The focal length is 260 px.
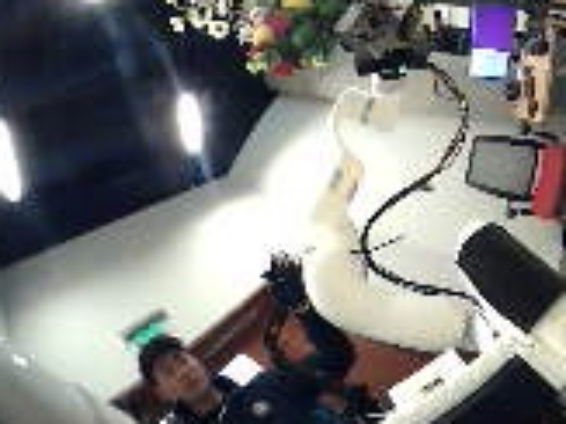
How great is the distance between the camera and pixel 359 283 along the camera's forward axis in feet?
1.41

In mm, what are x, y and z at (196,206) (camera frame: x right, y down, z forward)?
(-1014, -26, 3194)

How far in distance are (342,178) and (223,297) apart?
1775mm

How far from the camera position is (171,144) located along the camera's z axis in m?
3.16

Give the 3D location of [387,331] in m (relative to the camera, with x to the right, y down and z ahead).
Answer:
(0.149, 0.199, 0.398)

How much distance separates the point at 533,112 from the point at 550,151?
1.353ft

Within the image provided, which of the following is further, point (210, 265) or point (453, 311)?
point (210, 265)

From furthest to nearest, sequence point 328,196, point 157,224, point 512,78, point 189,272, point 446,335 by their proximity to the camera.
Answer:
point 157,224 → point 189,272 → point 512,78 → point 328,196 → point 446,335

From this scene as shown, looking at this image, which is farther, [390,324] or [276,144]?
[276,144]

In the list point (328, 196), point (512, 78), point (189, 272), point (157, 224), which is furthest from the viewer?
point (157, 224)

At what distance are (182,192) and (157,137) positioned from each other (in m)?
0.80

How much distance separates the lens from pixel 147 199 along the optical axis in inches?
128.33

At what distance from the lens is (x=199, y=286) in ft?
7.05

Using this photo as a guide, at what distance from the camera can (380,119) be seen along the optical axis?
1.785 feet

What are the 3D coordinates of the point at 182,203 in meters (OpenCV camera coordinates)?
(-1.214, -0.057, 3.268)

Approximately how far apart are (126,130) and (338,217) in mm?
2962

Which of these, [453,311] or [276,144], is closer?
[453,311]

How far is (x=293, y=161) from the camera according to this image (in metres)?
3.28

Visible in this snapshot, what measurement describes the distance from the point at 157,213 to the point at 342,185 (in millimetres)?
2973

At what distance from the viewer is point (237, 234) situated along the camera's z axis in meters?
2.73

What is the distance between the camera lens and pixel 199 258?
242.9 centimetres

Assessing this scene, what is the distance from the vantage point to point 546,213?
3.547 ft

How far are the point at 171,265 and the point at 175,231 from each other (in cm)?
53.6
